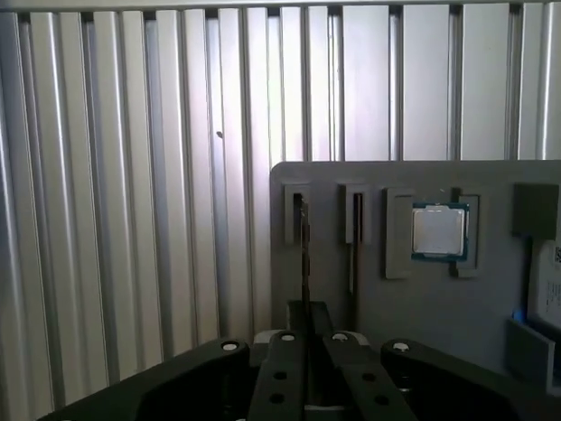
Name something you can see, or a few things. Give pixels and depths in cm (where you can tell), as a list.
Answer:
- square processor chip (438, 232): 22.6 cm
- ram (304, 261)
- grey parts holder (460, 301): 23.8 cm

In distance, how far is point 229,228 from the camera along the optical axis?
240 mm

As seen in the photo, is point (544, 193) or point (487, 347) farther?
point (487, 347)

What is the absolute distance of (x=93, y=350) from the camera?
0.809 ft

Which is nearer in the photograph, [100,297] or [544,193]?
[544,193]

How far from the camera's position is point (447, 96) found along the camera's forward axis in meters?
0.234

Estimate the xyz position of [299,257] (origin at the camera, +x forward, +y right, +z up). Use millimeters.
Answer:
(232, 12, -31)

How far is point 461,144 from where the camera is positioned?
236 millimetres

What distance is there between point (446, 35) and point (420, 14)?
0.071 feet

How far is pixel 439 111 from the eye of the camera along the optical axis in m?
0.235

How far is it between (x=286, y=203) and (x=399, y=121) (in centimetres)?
9.6

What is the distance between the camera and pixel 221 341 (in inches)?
4.21

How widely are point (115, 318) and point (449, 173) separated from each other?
245mm

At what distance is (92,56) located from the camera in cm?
23.0

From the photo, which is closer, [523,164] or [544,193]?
[544,193]

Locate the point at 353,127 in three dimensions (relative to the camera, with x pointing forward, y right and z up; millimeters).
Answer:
(235, 48, 54)

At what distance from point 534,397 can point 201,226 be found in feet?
0.649

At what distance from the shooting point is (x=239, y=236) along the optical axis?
24.1cm
